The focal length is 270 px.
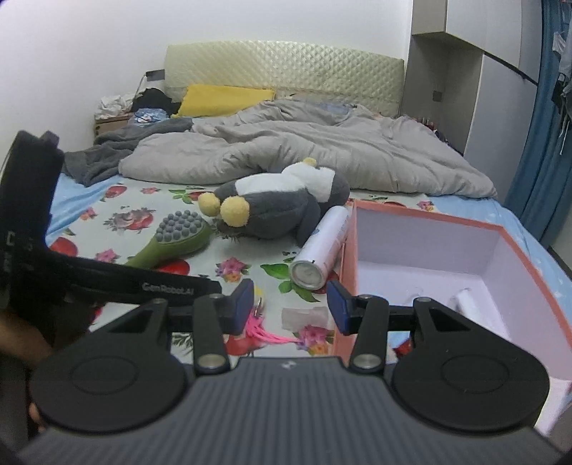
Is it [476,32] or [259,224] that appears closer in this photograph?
[259,224]

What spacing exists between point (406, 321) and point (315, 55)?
6.566ft

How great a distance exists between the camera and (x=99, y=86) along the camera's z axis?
137.8 cm

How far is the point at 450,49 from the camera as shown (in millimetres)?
1477

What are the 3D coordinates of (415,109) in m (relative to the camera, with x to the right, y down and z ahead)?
(1.031, -0.912, 1.867)

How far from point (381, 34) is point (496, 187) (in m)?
1.606

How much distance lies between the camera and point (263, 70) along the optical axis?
169.6 cm

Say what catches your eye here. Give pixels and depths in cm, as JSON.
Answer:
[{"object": "pink box", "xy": [501, 229], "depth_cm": 38.1}, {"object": "quilted headboard", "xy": [286, 68], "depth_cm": 169.7}]

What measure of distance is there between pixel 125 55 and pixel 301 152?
200.4 centimetres

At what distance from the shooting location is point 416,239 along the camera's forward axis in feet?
1.413

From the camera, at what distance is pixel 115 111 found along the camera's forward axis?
147.4cm

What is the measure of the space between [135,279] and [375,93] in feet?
6.777

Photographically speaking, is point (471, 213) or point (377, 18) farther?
point (377, 18)

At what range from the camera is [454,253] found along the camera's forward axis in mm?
427

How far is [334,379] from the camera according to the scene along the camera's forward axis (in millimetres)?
50

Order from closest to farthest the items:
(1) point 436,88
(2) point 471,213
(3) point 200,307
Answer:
(3) point 200,307 → (2) point 471,213 → (1) point 436,88

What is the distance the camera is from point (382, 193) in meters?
0.729

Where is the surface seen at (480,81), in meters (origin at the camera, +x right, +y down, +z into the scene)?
(1.331, -0.977, 1.302)
